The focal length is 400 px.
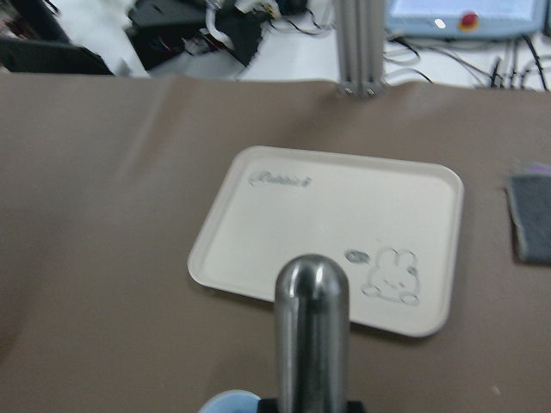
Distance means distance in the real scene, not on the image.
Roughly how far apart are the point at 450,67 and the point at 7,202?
818 millimetres

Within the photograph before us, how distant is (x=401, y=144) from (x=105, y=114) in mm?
526

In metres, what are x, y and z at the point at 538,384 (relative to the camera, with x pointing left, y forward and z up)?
(-0.240, 0.363, -0.164)

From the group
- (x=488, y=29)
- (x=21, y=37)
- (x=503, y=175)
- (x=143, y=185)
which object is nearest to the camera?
(x=503, y=175)

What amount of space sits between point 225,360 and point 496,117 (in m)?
0.463

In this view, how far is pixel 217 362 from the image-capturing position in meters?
0.440

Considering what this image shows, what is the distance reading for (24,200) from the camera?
0.654m

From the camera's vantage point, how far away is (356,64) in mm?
567

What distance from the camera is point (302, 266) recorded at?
138mm

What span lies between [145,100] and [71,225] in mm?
266

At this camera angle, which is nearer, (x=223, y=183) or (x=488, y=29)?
(x=223, y=183)

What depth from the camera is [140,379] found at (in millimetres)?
450

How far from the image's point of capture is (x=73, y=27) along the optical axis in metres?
1.184

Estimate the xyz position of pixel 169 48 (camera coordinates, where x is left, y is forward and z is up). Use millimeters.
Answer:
(254, 943, 372)

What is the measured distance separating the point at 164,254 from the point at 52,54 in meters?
0.611

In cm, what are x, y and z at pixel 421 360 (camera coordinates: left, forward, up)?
(-14.4, 39.5, -15.5)

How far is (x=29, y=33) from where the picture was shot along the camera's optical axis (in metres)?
1.087

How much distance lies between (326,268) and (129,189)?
0.537 m

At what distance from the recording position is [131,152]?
2.162ft

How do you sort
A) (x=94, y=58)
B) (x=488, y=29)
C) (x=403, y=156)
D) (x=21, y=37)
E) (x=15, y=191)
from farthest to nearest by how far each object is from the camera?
(x=21, y=37) > (x=94, y=58) > (x=488, y=29) > (x=15, y=191) > (x=403, y=156)

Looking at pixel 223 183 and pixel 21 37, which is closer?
pixel 223 183

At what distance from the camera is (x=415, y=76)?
2.464ft

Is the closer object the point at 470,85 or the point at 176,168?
the point at 176,168
